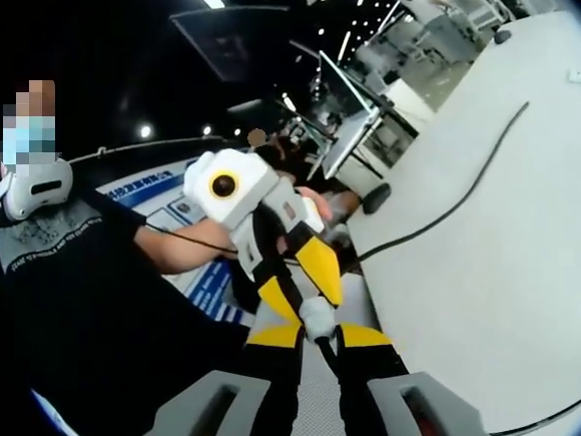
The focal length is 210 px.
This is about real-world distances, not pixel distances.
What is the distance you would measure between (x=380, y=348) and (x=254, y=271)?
121mm

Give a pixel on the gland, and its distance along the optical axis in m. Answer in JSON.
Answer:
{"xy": [320, 319], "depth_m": 0.109}

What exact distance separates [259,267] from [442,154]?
1.463 feet

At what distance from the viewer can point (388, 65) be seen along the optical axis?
11.994 ft

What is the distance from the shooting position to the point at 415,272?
0.892ft

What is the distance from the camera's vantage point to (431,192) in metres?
0.341

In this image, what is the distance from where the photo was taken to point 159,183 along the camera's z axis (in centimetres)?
191.8

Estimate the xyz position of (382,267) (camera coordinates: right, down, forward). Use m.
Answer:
(0.167, 0.090, 0.355)

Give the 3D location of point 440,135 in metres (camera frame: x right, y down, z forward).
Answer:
(0.372, -0.213, 0.408)

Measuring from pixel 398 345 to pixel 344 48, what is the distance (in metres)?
5.557

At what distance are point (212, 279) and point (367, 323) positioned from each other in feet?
4.944

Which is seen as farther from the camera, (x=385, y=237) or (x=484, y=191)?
(x=385, y=237)

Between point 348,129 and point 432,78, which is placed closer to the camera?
point 348,129

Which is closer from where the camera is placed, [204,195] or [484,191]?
[204,195]

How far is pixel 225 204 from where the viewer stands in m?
0.182

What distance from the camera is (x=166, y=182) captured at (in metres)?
2.013

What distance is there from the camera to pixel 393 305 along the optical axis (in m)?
0.271

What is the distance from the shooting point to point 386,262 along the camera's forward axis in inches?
13.91
